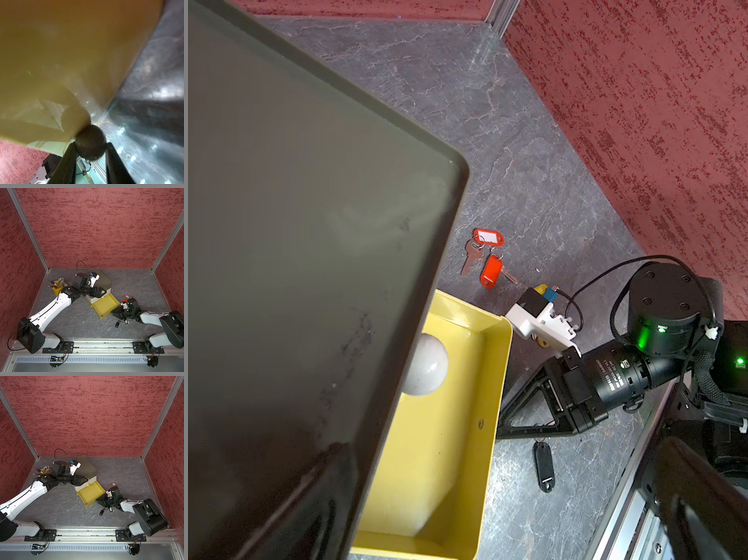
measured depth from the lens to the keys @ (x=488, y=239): 43.9 cm
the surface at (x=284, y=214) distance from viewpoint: 13.2 cm
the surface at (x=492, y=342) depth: 35.5 cm
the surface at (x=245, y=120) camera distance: 13.8 cm
